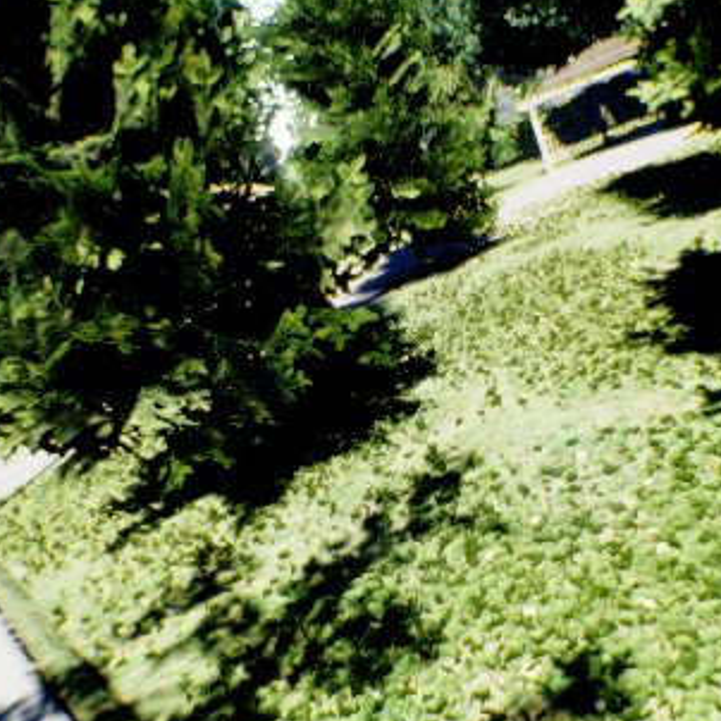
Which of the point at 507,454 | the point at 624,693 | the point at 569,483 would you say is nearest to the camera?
the point at 624,693

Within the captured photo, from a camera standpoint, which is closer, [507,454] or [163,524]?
[507,454]

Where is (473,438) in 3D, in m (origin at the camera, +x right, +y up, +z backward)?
(1.20, -0.83, -7.88)

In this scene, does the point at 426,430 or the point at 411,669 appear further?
the point at 426,430

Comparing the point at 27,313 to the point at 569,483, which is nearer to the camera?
the point at 569,483

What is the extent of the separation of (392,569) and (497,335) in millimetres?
6346

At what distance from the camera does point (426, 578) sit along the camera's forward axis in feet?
17.7

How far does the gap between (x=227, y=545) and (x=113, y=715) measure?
2.32m

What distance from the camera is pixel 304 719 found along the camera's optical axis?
4.41 metres

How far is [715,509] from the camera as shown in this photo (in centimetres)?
482

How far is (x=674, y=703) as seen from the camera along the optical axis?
350cm

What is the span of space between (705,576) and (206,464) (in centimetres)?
802

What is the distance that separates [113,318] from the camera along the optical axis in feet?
22.6

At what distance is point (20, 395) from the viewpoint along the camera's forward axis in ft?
24.0

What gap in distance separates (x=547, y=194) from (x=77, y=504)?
74.0ft

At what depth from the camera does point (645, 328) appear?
912 centimetres

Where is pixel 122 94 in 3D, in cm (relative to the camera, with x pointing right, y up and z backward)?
(-213, 238, -719)

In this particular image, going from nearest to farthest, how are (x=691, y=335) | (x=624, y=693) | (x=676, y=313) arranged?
(x=624, y=693) → (x=691, y=335) → (x=676, y=313)

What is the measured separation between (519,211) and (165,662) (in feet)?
78.5

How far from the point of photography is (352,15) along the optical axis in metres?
18.1

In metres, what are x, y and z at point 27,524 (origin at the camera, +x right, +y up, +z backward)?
(-5.03, -2.52, -11.66)

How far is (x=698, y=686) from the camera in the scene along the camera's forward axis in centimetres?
345

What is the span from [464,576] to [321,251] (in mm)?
5055
